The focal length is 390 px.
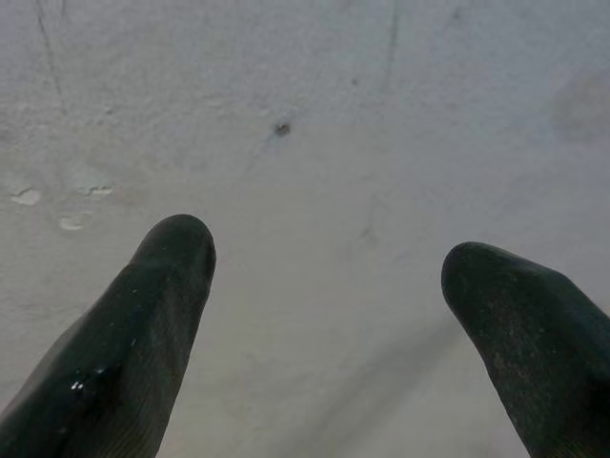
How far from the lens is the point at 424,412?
0.35 m

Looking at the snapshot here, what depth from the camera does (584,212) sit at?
0.23m

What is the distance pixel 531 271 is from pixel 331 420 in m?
0.32

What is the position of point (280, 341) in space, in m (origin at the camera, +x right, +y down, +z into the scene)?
(-0.016, 0.082, 0.286)

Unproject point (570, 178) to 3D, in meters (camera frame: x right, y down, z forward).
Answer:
(0.153, -0.028, 0.219)

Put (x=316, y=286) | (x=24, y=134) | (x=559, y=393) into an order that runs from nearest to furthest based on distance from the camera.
1. (x=559, y=393)
2. (x=24, y=134)
3. (x=316, y=286)

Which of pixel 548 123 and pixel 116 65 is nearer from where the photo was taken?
pixel 116 65

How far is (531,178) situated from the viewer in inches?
8.58

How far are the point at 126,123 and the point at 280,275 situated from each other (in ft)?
0.40

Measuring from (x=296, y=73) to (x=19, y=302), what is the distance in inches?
8.83

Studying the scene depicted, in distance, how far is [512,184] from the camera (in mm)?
220

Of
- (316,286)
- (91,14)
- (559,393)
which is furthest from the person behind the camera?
(316,286)

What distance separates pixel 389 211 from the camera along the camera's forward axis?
8.86 inches

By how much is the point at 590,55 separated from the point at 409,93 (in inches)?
3.34

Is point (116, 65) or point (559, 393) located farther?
point (116, 65)

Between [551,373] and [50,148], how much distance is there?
0.21 m

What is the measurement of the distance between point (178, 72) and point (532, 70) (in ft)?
0.54

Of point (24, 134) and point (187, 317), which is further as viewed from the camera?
point (24, 134)

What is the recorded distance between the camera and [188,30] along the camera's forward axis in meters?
0.16

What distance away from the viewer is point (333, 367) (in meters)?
0.31

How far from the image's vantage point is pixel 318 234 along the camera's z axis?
0.23 meters

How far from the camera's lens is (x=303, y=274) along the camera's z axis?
0.25m

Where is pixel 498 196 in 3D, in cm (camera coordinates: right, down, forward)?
(11.3, -1.9, 22.3)
